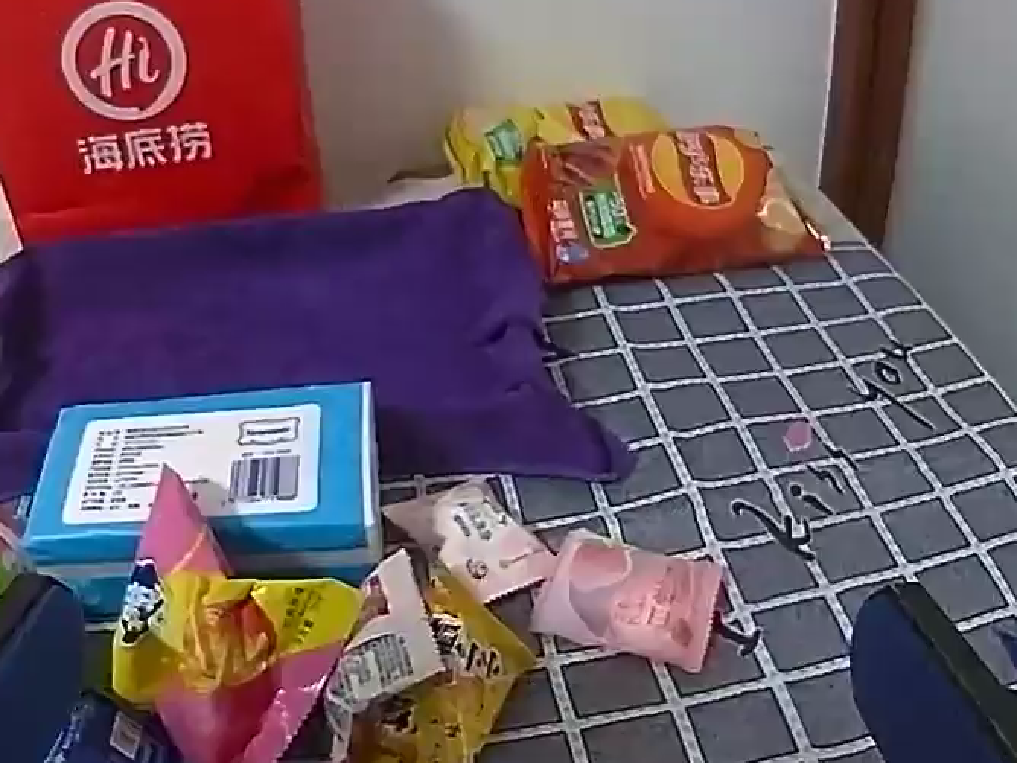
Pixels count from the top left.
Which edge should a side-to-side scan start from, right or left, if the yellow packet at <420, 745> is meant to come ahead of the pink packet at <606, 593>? Left
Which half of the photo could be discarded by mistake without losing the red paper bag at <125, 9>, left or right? Right
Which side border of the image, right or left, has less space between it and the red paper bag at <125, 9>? Left
